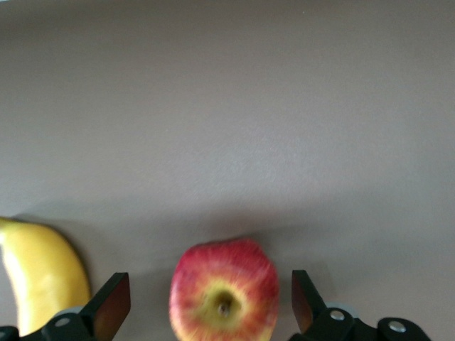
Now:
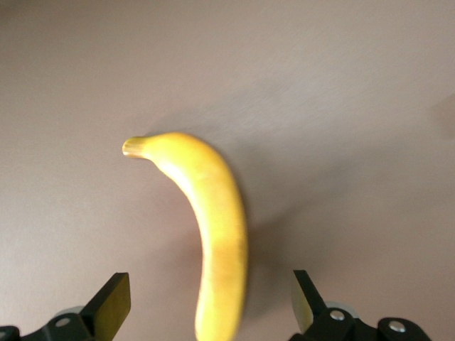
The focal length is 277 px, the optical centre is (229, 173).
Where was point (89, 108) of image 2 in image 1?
out of view
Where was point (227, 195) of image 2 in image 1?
hidden
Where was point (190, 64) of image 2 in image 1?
[85, 161]
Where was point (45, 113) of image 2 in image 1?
out of view
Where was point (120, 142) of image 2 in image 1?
out of view
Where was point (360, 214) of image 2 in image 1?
out of view
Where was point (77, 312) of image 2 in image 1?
on the gripper
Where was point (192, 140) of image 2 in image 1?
[54, 241]
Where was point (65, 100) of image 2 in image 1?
out of view
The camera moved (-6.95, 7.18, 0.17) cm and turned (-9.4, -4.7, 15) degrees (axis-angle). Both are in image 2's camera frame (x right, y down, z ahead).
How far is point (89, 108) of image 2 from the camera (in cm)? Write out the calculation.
Match in image 1: out of view, so can't triangulate
Depth: about 24.4 cm
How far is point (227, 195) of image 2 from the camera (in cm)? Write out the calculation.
Match in image 1: hidden, so can't triangulate
Depth: about 20.2 cm
